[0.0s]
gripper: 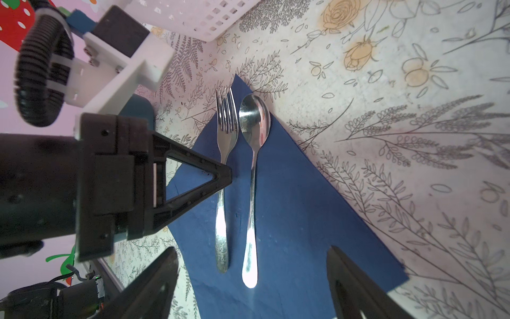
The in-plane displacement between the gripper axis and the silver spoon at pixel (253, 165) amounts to 3 mm right and 3 mm up.
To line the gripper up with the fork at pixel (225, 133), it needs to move 26 mm left.
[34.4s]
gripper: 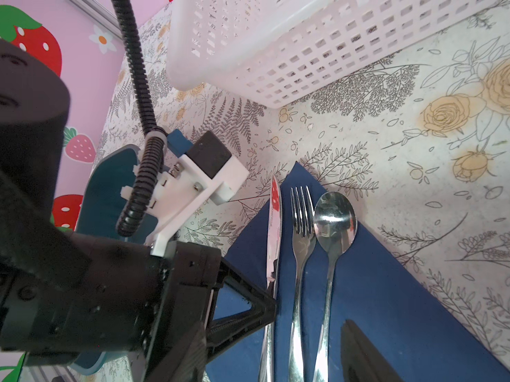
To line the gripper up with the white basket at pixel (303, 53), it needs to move 25 mm right.
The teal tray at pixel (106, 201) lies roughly 385 mm from the fingertips.
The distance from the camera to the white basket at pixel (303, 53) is 168 mm.
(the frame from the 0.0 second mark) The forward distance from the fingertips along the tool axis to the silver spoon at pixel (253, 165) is 86 mm.
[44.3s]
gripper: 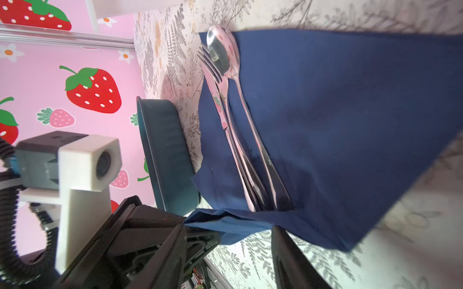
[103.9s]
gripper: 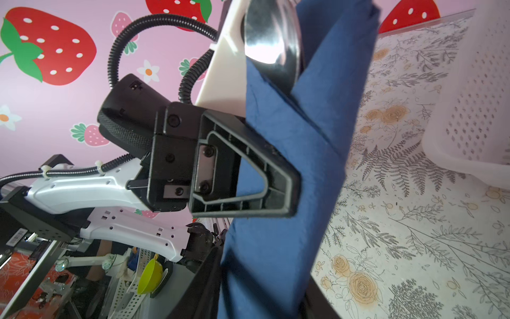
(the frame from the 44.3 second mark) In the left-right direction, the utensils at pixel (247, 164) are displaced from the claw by 19 mm right.
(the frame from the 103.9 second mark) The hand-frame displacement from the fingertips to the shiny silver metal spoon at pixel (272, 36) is 9 mm right, 95 mm up and 19 mm forward.
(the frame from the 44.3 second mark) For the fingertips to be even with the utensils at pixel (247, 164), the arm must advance 66 mm.
